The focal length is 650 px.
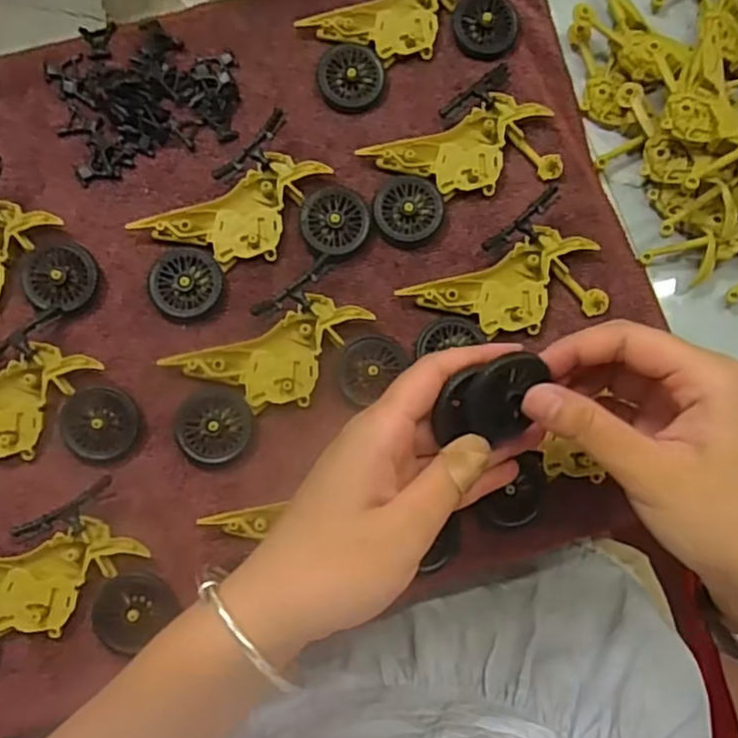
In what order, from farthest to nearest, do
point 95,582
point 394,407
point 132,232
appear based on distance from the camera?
point 132,232 > point 95,582 > point 394,407

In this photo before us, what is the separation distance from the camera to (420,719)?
30.7 centimetres

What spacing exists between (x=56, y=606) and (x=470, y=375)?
8.63 inches

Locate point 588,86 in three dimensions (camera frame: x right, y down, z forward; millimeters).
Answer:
(126, -162, 378)

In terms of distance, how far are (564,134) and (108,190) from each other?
25.2 cm

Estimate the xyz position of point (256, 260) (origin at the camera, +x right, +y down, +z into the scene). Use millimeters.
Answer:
(-59, -57, 342)

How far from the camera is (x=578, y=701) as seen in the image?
0.366 m

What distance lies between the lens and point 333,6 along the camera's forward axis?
37.0 cm

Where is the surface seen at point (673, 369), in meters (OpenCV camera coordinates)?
(0.114, 0.000, 0.246)

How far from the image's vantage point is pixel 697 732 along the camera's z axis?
38.2 cm

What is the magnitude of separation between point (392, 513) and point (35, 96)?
30.2cm

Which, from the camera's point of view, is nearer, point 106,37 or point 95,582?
point 95,582

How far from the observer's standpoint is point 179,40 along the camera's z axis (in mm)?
361

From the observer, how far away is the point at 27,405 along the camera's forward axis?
1.038ft

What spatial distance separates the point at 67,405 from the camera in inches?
12.53

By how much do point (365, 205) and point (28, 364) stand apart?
0.187 meters

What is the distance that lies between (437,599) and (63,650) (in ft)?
0.678

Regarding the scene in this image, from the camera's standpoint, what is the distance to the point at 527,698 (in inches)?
13.92

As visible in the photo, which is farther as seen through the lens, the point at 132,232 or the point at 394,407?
the point at 132,232

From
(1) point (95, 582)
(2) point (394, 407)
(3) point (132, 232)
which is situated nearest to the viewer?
(2) point (394, 407)

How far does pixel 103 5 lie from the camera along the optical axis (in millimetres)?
372

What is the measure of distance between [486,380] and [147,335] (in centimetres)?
18.0
